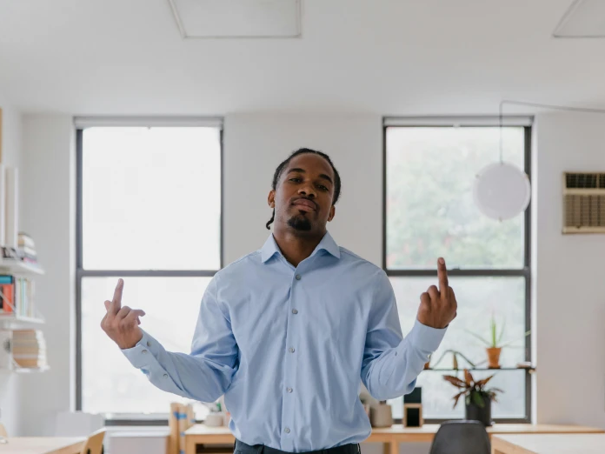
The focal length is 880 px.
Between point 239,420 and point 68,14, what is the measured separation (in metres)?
2.70

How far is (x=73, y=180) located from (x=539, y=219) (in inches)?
127

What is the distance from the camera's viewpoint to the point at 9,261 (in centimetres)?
508

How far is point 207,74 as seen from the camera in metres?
5.02

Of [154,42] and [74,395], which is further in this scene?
[74,395]

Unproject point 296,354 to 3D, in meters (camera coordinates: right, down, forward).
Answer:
(-0.01, 0.27, 1.85)

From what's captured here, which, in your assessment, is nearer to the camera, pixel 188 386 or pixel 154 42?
pixel 188 386

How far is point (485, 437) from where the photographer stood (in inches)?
182

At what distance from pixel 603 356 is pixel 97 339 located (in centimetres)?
346

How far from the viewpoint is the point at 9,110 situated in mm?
5701

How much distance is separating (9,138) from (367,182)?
2389mm

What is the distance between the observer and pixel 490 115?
6.05 m

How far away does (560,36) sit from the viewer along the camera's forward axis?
4355 millimetres

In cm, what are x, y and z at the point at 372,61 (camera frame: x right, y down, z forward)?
(38, -90, 475)

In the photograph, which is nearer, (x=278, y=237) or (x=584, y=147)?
(x=278, y=237)

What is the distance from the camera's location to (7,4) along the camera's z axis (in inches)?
152

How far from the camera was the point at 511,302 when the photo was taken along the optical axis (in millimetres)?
6149

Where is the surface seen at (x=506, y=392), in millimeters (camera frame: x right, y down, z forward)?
(1406, 1142, 6059)

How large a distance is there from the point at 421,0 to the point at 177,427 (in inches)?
125

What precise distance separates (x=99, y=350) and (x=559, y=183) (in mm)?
3367

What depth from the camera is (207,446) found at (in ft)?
18.6

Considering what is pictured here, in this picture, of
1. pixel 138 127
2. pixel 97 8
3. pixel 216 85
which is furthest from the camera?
pixel 138 127

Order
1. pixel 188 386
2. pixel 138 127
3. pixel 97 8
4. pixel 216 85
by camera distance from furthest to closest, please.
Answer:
pixel 138 127 > pixel 216 85 > pixel 97 8 > pixel 188 386
